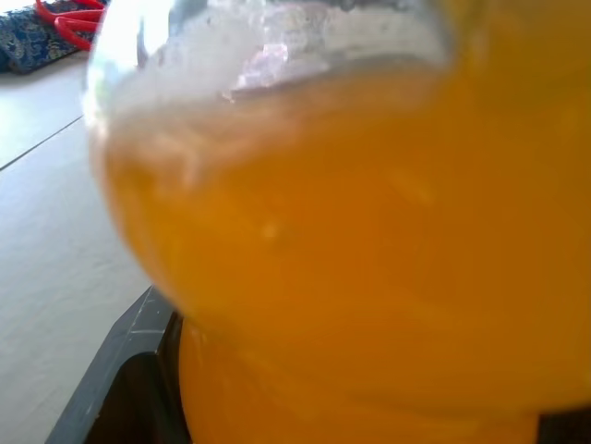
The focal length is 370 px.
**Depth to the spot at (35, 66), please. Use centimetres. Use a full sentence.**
The spot at (35, 66) lies at roughly 33.8 centimetres from the camera.

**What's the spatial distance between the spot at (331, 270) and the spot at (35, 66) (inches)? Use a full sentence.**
The actual distance between the spot at (331, 270) and the spot at (35, 66) is close to 15.5 inches.

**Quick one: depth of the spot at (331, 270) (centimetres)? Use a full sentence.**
The spot at (331, 270) appears at a camera distance of 8.3 centimetres.

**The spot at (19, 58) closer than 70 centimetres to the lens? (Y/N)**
Y

